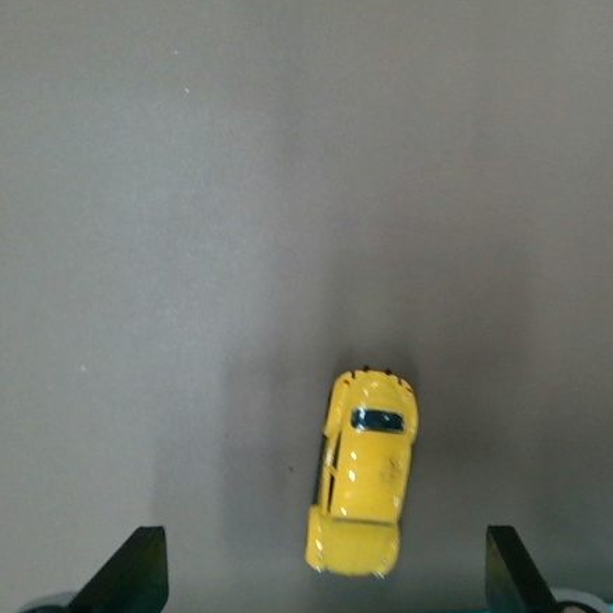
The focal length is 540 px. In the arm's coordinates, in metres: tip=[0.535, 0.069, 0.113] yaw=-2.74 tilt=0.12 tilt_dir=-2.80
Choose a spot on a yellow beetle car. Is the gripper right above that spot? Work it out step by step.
Yellow beetle car: at (372, 426)
Spot straight below the gripper: (315, 425)
Gap right in the picture ≈ 0.026 m
Gap up in the picture ≈ 0.007 m
Picture right, in the arm's axes = (cos(yaw), sin(yaw)) = (cos(-2.74), sin(-2.74)) = (-0.920, -0.391)
Picture up, in the arm's axes = (-sin(yaw), cos(yaw)) = (0.391, -0.920)
Move = gap right × picture right + gap up × picture up = 0.026 × (-0.920, -0.391) + 0.007 × (0.391, -0.920) = (-0.021, -0.017) m
New position = tip + move = (0.535, 0.069) + (-0.021, -0.017) = (0.514, 0.052) m
Length of the move = √((-0.021)² + (-0.017)²) = 0.027 m
Lined up (within 0.02 m)? 0.027 ≥ 0.02, so no
